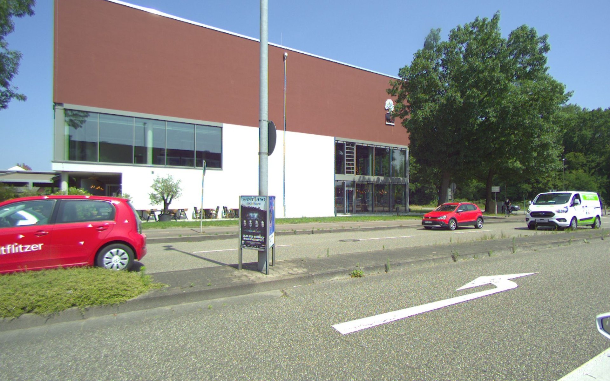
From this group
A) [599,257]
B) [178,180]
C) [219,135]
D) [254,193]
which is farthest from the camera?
[219,135]

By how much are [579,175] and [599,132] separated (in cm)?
1634

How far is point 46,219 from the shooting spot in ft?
17.4

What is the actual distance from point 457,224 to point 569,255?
30.7ft

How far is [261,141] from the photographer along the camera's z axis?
5372 mm

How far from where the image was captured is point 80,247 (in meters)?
5.46

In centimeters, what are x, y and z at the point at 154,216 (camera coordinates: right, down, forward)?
(-356, 52, 728)

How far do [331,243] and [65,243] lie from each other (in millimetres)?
6872

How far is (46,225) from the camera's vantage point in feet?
17.1

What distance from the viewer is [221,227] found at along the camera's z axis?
14593mm

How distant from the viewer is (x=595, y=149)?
2991 inches

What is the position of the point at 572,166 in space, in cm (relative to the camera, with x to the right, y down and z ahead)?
(6357, -605, 7513)

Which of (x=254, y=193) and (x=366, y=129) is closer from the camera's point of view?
(x=254, y=193)

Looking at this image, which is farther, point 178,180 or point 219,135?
point 219,135

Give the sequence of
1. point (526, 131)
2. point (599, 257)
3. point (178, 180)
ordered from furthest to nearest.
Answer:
point (526, 131)
point (178, 180)
point (599, 257)

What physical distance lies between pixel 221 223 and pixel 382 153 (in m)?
26.3

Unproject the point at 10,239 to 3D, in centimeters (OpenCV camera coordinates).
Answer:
(-474, 71, 499)

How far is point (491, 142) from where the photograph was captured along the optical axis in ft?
90.8

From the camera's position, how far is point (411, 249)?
7.35 metres

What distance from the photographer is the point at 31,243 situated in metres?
5.12

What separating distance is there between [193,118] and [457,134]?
815 inches

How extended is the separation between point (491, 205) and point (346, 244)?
35451mm

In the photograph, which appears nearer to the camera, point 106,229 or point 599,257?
point 106,229
